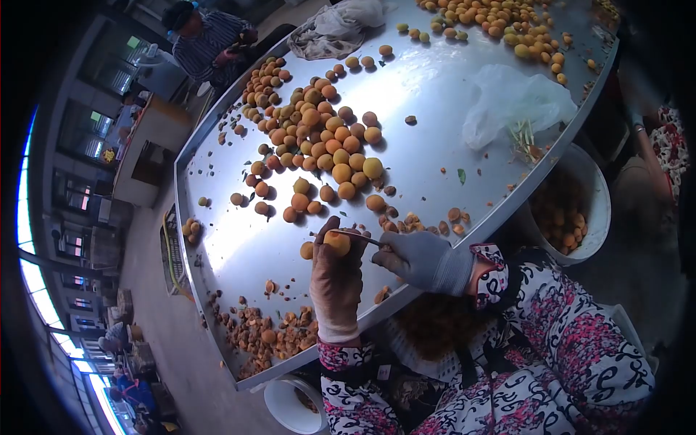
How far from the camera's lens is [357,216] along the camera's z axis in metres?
0.47

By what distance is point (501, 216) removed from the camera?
1.031 ft

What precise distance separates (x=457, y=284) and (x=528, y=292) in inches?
3.93

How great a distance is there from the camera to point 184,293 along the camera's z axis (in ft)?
3.13

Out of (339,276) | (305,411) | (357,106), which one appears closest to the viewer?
(339,276)

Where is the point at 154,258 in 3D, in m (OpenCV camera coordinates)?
(-2.020, 0.352, 1.487)

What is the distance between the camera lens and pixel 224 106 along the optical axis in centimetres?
79.3

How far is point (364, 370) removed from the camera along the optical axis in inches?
11.45

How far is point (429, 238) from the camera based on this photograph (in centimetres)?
26.8

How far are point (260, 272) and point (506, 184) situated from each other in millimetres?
603

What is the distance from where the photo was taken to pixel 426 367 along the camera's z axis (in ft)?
1.92

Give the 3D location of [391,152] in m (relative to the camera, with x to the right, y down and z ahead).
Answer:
(0.074, -0.154, 0.467)

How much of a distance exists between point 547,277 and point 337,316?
0.963 feet

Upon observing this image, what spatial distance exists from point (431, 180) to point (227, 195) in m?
0.61

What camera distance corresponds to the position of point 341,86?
0.56 metres

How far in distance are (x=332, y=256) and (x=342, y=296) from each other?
5.8 centimetres

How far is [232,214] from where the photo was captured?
2.011 feet

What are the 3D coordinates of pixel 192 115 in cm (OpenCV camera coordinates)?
(-214.0, -138.5, 202.7)

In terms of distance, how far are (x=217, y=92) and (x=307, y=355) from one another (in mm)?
1262

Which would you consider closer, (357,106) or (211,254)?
(357,106)

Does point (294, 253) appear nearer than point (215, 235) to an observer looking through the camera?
Yes

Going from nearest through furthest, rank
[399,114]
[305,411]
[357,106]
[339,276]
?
1. [339,276]
2. [399,114]
3. [357,106]
4. [305,411]
